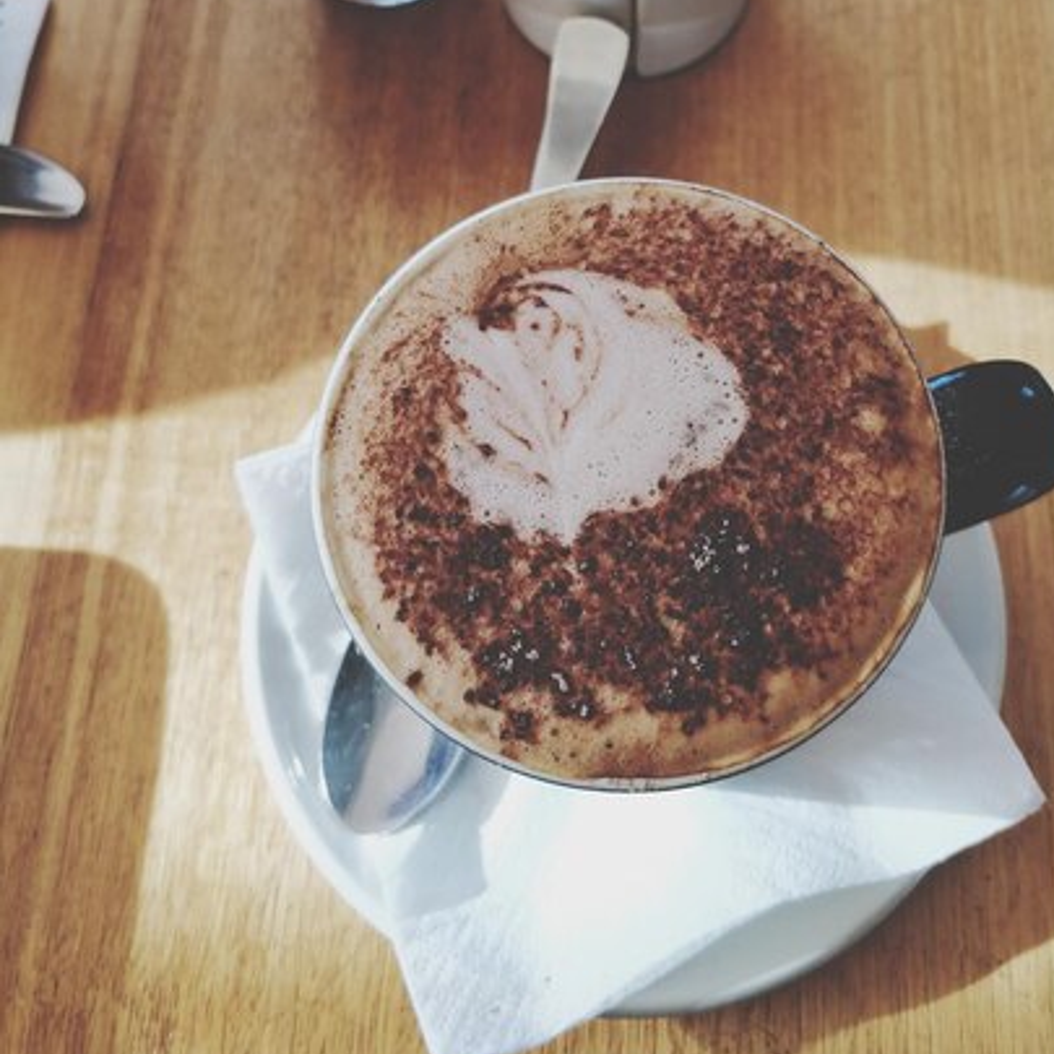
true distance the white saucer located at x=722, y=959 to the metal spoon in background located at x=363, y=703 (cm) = 8.6
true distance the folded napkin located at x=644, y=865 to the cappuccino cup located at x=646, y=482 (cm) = 7.4
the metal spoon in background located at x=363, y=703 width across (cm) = 3.0
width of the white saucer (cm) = 14.5
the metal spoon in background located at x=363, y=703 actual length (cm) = 16.7
